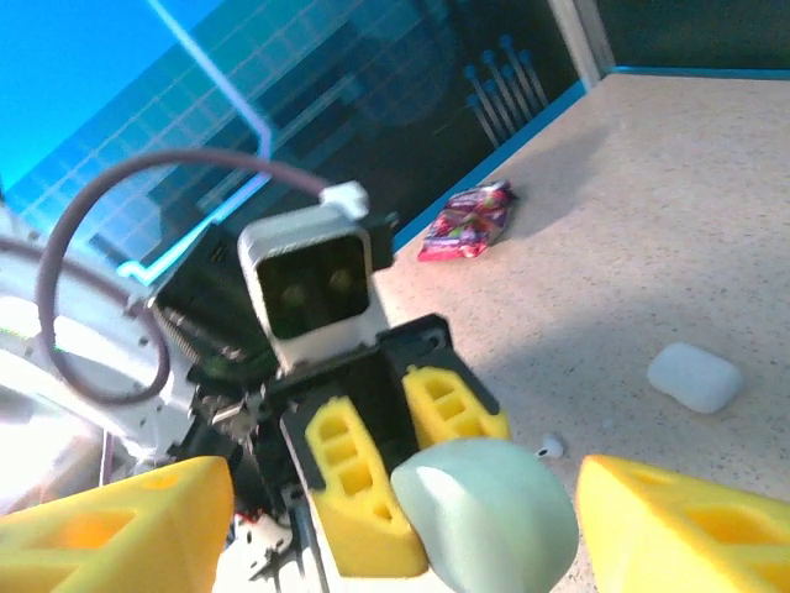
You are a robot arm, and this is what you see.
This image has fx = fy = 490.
If the photo were rotated a quarter turn clockwise, would the white pebble-like case seen at (700, 379) end up nearer the bottom or top?
A. bottom
B. top
A

Would a gripper nudging the earbud seen at (552, 447) straight to the image's vertical midline push it left or right?
A. right
B. left
B

